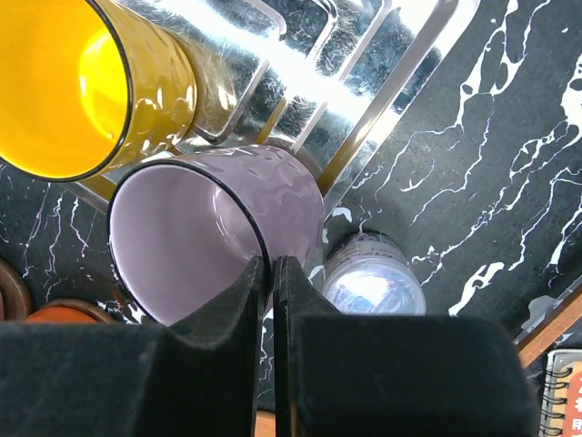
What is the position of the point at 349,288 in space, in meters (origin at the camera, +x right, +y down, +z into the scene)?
(0.033, 0.038, 0.207)

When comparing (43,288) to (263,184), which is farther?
(43,288)

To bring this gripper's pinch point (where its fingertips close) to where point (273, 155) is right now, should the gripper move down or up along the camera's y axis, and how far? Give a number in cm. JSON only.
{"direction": "up", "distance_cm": 5.4}

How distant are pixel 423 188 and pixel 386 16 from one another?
0.106 meters

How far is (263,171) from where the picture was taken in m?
0.168

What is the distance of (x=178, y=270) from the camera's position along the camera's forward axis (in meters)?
0.201

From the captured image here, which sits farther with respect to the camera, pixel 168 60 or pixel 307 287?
pixel 168 60

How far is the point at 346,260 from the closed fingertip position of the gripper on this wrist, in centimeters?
7.2

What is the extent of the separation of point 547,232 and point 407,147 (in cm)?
11.0

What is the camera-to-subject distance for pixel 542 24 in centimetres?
19.9

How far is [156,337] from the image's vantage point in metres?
0.033

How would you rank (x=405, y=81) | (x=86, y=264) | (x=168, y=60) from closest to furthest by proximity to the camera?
(x=168, y=60) < (x=405, y=81) < (x=86, y=264)

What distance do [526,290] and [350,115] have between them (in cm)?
17.3

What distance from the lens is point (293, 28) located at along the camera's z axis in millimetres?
213

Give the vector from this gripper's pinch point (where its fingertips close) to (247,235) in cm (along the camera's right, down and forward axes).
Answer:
(-2.0, -0.8, 8.0)

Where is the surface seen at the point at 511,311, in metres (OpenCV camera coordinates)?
(0.157, 0.064, 0.253)

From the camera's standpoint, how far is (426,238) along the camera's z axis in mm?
244

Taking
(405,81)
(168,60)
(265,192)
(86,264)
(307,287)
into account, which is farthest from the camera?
(86,264)

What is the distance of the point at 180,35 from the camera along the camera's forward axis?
0.221 metres

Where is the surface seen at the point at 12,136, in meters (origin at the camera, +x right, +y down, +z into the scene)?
(-0.138, -0.042, 0.175)

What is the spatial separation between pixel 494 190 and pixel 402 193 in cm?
5.8

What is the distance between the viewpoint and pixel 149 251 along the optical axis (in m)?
0.190

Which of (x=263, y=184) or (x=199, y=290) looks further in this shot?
(x=199, y=290)

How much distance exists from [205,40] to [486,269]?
23.9 cm

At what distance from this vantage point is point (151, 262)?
0.624 feet

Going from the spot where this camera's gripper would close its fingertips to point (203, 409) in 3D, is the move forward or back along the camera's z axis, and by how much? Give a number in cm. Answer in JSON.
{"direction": "back", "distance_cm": 9.9}

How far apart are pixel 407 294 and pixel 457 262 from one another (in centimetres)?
6.9
